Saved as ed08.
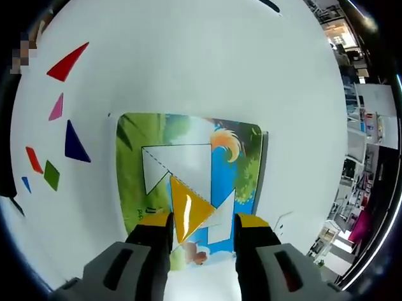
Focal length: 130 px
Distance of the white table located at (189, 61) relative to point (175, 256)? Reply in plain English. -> ~9.1 in
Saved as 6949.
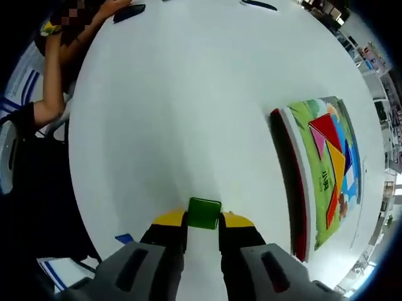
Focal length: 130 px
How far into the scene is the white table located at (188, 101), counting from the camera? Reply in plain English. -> Approximately 5.4 in.
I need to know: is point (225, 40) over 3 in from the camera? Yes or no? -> Yes
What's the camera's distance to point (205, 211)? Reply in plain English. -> Depth: 4.5 in.
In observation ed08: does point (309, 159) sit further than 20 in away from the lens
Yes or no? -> No
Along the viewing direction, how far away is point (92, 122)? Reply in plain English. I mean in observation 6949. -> Its depth is about 5.3 in.
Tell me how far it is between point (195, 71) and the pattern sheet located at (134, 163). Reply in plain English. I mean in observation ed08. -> Just about 4.5 in.
